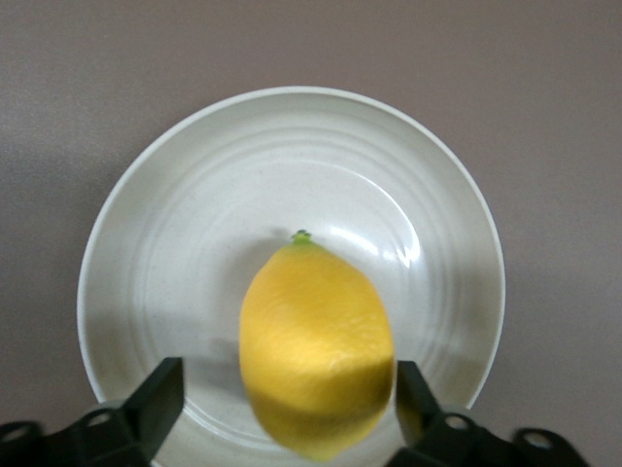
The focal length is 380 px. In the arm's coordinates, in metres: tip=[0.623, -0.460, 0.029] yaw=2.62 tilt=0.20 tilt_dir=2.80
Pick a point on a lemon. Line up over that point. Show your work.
Lemon: pixel (318, 362)
Spot straight below the gripper: (290, 380)
Error right in the image: about 0.005 m
Error up in the image: about 0.021 m
Image right, in the arm's axes = (cos(yaw), sin(yaw)) = (cos(2.62), sin(2.62)) = (-0.867, 0.498)
Image up, in the arm's axes = (-sin(yaw), cos(yaw)) = (-0.498, -0.867)
Move = error right * image right + error up * image up = 0.005 * (-0.867, 0.498) + 0.021 * (-0.498, -0.867) = (-0.015, -0.016) m
New position = tip + move = (0.623, -0.460) + (-0.015, -0.016) = (0.608, -0.476) m
Length of the move = sqrt((-0.015)^2 + (-0.016)^2) = 0.022 m
Lined up before the move (within 0.02 m)? 0.022 >= 0.02, so no
